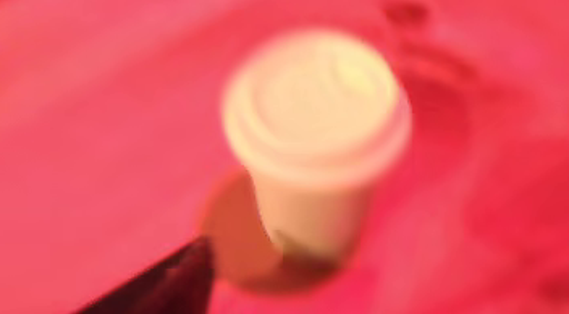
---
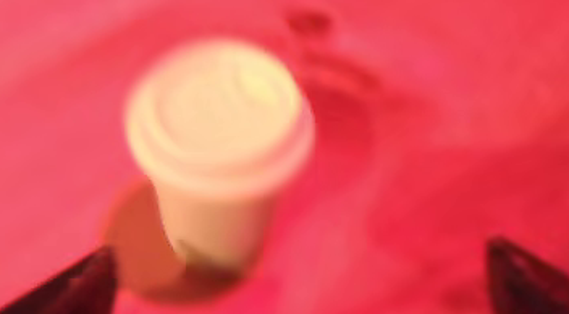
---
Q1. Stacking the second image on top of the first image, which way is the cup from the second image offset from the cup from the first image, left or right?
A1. left

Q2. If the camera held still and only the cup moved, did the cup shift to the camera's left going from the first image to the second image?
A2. yes

